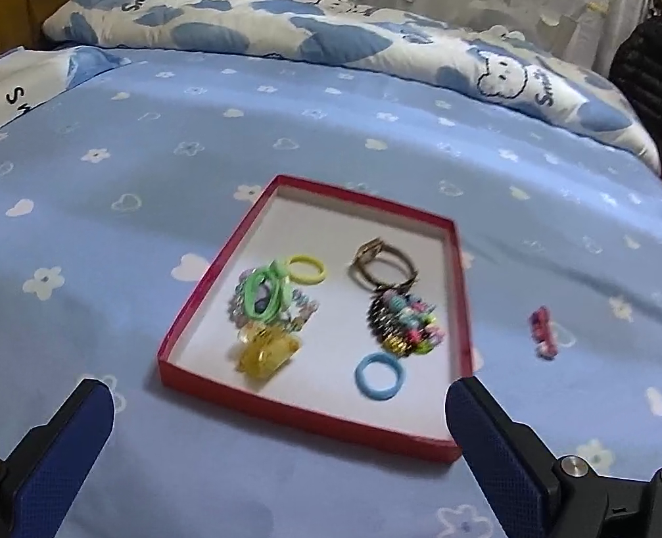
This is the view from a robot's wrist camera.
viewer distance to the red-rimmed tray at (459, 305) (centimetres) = 35.9
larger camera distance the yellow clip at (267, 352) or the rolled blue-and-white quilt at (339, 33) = rolled blue-and-white quilt
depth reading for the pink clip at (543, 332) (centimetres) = 36.3
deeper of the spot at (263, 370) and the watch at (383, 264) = watch at (383, 264)
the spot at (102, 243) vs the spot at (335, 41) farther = spot at (335, 41)
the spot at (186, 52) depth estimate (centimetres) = 93.5
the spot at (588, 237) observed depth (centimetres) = 55.1
